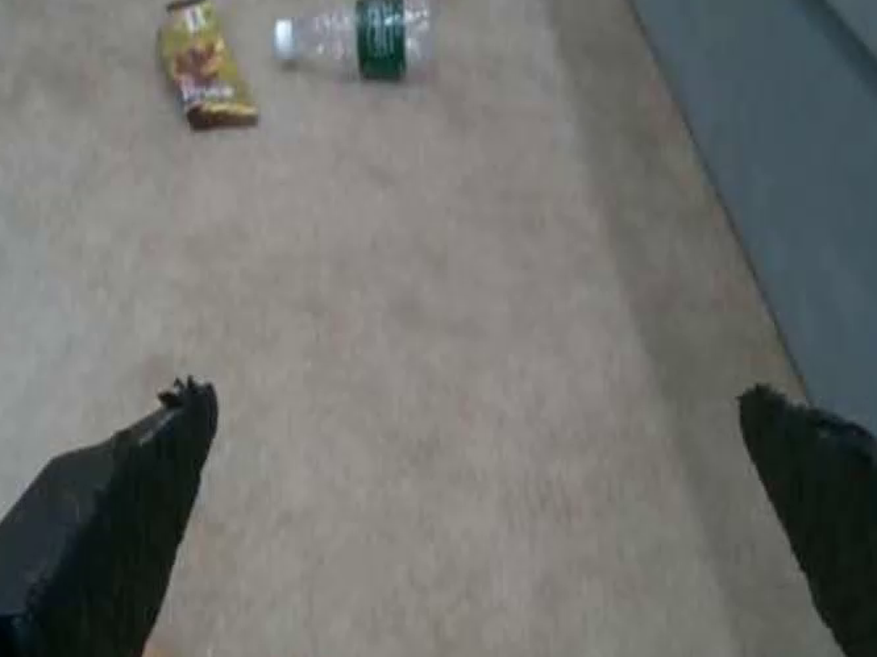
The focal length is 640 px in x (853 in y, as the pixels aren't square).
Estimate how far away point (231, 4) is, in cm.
79.9
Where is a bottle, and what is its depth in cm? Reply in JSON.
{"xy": [375, 40], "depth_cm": 69.0}
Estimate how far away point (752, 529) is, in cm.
42.9
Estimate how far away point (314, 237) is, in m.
0.562
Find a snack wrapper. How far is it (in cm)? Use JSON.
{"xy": [200, 66], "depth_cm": 67.7}
